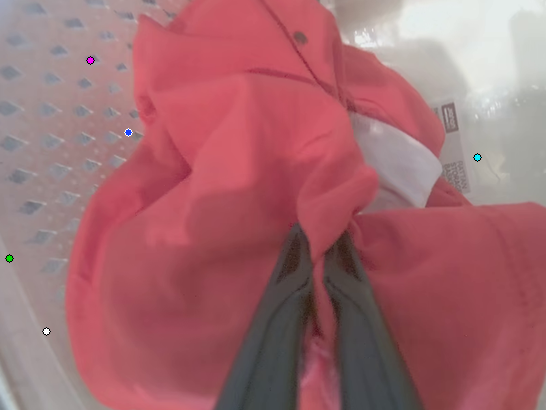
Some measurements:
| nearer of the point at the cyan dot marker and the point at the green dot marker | the point at the green dot marker |
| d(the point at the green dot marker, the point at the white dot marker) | 36 millimetres |
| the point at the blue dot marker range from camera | 186 millimetres |
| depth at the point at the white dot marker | 164 millimetres |
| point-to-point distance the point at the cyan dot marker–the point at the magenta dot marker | 205 millimetres |
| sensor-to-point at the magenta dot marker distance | 150 millimetres |
